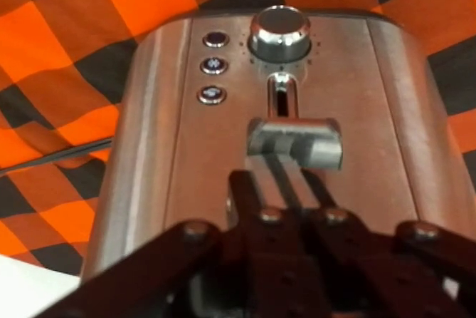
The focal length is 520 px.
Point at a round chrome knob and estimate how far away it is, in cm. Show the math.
Pixel: (280, 33)
Edges: (250, 34), (309, 34)
Size in the image = 309 - 250 = 59 px
Real size ~ 2.5 cm
Depth = focal length * real size / size in the image = 520 * 2.5 / 59 = 22.0 cm
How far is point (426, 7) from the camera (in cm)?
25.5
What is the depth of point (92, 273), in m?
0.175
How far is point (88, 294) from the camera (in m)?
0.099
